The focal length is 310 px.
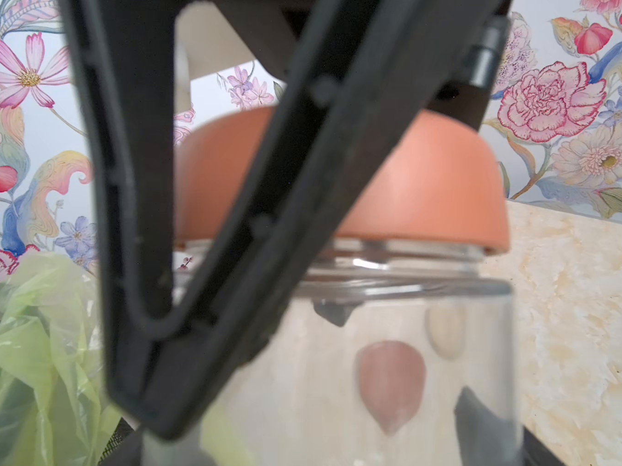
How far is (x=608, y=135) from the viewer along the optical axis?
0.493m

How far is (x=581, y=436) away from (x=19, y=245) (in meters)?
0.678

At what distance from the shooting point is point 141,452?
2.77 inches

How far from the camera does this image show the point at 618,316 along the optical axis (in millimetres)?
365

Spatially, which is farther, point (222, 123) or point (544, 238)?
point (544, 238)

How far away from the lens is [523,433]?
74 mm

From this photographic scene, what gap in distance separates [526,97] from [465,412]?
2.204 ft

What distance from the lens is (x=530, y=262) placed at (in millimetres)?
460

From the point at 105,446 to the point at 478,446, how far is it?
16.0 cm

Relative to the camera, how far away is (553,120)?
1.765ft

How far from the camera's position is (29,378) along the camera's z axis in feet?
0.443

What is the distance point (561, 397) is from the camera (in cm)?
31.4

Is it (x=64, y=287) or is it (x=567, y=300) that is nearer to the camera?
(x=64, y=287)

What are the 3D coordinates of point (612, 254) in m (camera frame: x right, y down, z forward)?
(0.457, 0.031, 0.436)

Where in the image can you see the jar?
(397,348)

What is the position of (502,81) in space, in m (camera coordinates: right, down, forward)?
(0.365, -0.270, 0.566)

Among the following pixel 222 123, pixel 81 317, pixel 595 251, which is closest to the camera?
pixel 222 123

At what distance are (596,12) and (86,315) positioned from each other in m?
0.700

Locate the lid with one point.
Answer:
[420,191]
